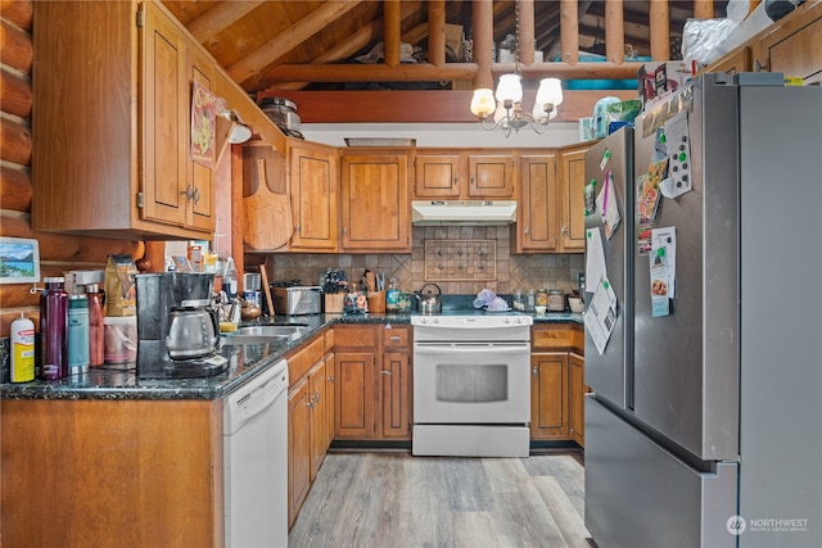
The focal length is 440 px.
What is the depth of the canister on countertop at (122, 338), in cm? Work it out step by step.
Edges: (120, 316), (121, 367)
Actual size across the line of sight ≈ 18.0 cm
Size in the image = sqrt((121 - 120)^2 + (367 - 316)^2) = 51 px
Distance = focal length * actual size / size in the image = 440 * 18.0 / 51 = 155.3 cm
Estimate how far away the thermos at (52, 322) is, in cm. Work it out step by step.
Edges: (53, 277), (53, 380)
Actual size across the line of sight ≈ 32.5 cm
Size in the image = 380 - 277 = 103 px
Distance = focal length * actual size / size in the image = 440 * 32.5 / 103 = 138.8 cm
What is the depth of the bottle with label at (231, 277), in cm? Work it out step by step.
Edges: (229, 256), (230, 298)
Actual size across the line of sight ≈ 26.1 cm
Size in the image = sqrt((230 - 229)^2 + (298 - 256)^2) = 42 px
Distance = focal length * actual size / size in the image = 440 * 26.1 / 42 = 273.4 cm
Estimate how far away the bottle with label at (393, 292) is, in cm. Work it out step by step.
Edges: (393, 277), (393, 312)
Actual size across the line of sight ≈ 29.3 cm
Size in the image = 312 - 277 = 35 px
Distance = focal length * actual size / size in the image = 440 * 29.3 / 35 = 368.3 cm
